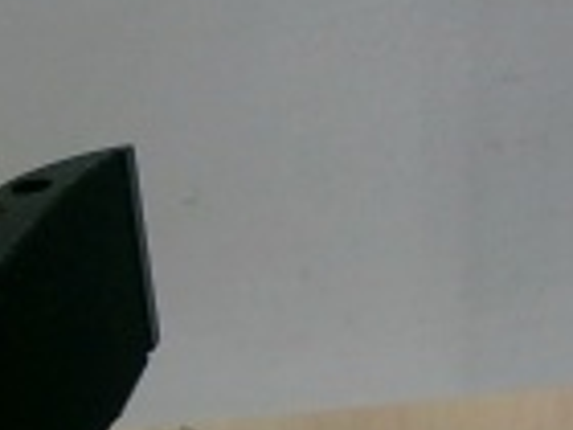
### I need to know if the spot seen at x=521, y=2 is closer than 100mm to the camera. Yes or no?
No.

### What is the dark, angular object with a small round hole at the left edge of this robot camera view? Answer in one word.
Gripper

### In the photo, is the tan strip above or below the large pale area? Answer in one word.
Below

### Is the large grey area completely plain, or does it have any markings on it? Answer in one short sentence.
It is mostly plain, with a few faint smudges.

